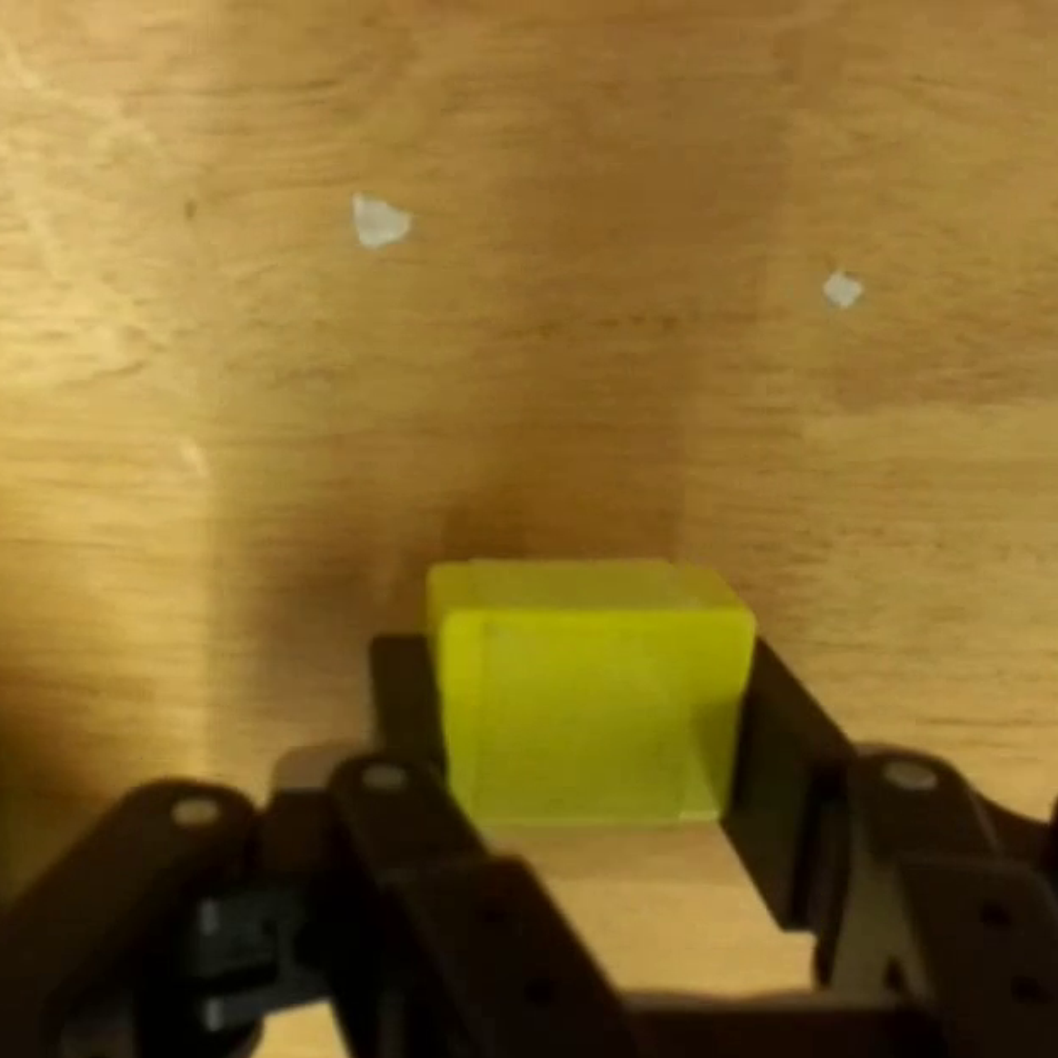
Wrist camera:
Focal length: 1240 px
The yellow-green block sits 6.0 inches from the camera.
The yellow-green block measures 1.5 inches across.
